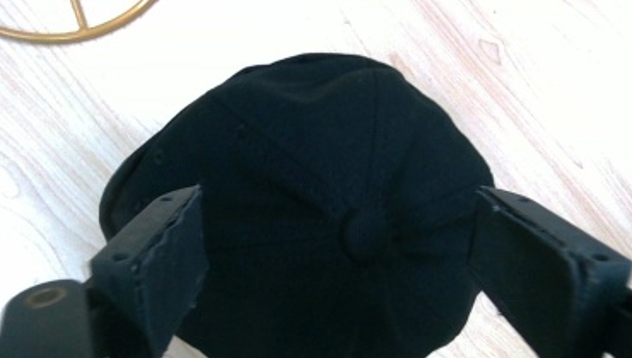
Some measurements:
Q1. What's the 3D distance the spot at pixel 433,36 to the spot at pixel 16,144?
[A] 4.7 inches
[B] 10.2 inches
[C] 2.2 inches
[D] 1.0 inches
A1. [B] 10.2 inches

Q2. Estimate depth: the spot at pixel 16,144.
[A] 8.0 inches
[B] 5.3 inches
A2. [A] 8.0 inches

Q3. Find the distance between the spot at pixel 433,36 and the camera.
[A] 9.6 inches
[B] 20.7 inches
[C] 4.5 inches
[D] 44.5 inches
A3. [A] 9.6 inches

